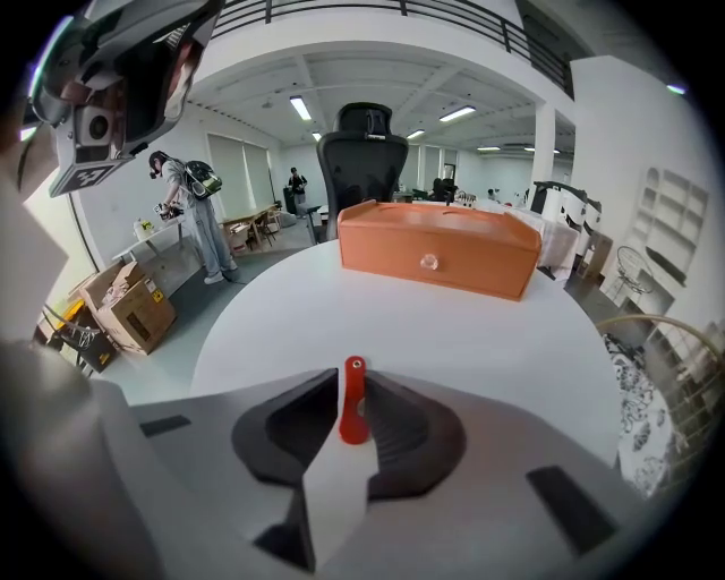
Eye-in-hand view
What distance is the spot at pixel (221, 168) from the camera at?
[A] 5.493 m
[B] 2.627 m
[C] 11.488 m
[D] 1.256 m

[B]

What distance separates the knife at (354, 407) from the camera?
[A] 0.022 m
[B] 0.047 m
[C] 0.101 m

[C]

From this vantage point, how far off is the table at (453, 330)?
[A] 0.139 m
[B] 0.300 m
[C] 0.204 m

[A]

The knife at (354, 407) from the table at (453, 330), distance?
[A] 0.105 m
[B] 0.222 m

[A]

